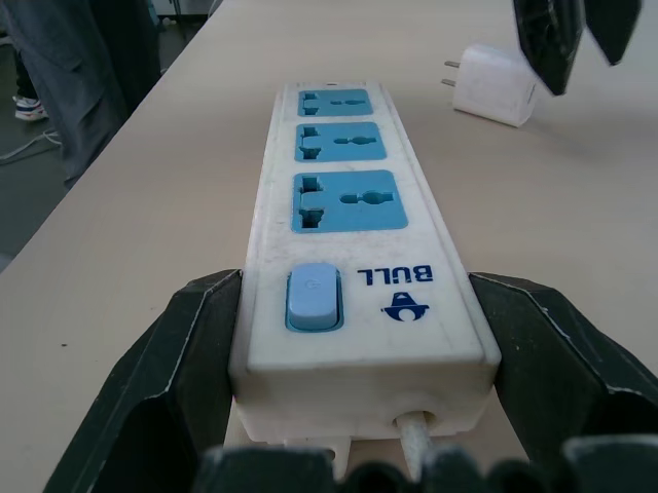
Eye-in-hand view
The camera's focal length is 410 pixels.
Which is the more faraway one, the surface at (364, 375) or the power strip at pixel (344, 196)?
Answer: The power strip at pixel (344, 196) is further.
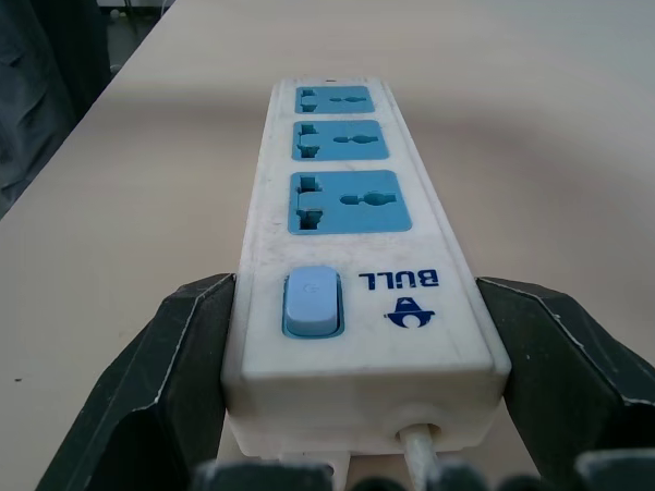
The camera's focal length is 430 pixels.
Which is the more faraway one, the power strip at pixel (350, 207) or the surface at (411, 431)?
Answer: The power strip at pixel (350, 207) is further.
